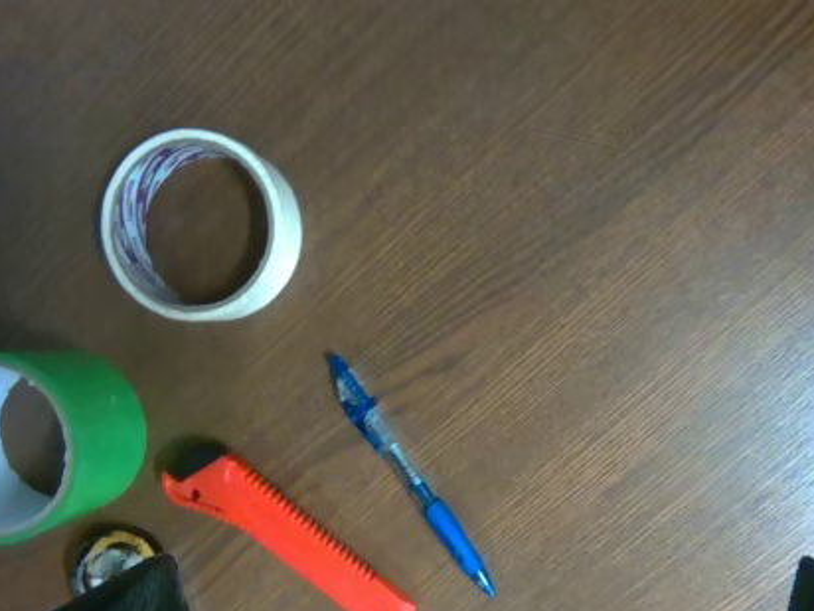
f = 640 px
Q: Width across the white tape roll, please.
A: 9.4 cm
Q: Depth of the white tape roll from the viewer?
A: 30.9 cm
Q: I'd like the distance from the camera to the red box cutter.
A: 31.9 cm
